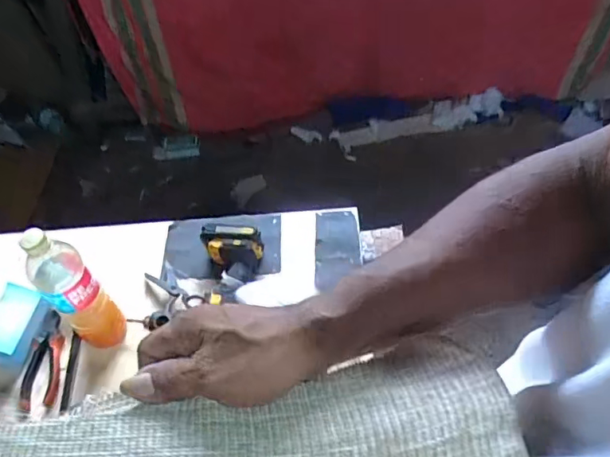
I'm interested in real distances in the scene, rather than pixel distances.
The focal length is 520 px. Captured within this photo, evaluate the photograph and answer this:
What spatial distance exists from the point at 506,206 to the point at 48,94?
6.432ft

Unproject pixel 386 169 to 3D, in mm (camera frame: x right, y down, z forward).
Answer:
(270, -194, 1733)

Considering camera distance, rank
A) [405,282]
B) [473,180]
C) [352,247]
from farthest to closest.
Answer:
[473,180] → [352,247] → [405,282]

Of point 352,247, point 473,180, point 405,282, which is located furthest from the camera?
point 473,180

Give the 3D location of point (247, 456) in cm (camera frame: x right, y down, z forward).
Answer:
(-3.3, 13.1, 30.0)

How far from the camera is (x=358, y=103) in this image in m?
1.794

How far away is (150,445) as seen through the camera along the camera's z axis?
31.2cm

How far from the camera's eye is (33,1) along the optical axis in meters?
1.503

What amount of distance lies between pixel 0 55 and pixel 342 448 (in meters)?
2.025

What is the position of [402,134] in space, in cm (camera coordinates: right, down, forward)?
(32.8, -31.7, 175.9)

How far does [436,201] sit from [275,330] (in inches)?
58.74

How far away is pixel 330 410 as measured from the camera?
1.020 feet

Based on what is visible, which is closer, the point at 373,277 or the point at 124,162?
the point at 373,277

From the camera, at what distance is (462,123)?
1.763 m

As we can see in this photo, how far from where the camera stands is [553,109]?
170.7 centimetres

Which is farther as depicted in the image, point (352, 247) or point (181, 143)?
point (181, 143)

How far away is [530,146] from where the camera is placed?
5.549ft

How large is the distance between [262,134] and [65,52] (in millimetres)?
669

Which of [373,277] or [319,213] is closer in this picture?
[373,277]

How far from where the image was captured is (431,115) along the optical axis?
175.7 centimetres

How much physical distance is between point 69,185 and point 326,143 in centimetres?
87.2

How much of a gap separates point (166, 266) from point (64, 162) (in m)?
0.985

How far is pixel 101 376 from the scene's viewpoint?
2.776 feet
